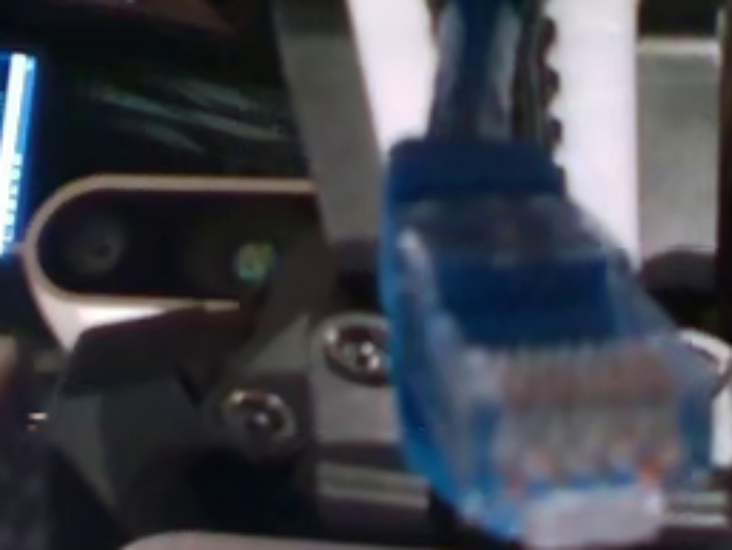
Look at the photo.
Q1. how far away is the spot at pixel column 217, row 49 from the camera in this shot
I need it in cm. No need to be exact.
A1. approx. 238 centimetres

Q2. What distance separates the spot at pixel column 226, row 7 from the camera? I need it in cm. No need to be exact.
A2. approx. 226 centimetres

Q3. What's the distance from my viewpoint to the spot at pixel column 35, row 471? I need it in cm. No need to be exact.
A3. approx. 12 centimetres

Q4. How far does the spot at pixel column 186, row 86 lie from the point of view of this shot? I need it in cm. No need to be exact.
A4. approx. 239 centimetres

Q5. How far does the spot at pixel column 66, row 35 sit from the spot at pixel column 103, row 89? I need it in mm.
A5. approx. 94 millimetres

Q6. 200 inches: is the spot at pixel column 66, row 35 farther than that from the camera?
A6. no

